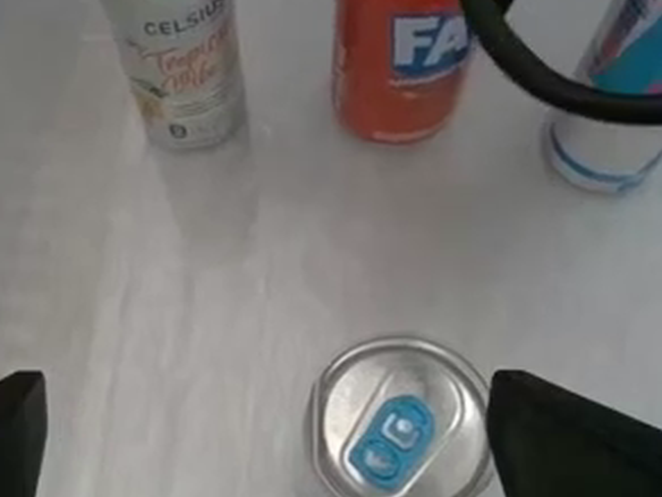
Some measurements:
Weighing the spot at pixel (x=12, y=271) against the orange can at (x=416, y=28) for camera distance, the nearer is the orange can at (x=416, y=28).
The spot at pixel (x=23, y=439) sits 0.089 meters from the camera.
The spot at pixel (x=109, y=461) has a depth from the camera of 0.317 meters.
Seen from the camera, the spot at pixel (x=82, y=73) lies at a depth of 0.401 meters.
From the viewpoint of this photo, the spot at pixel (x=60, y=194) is 0.370 meters away.
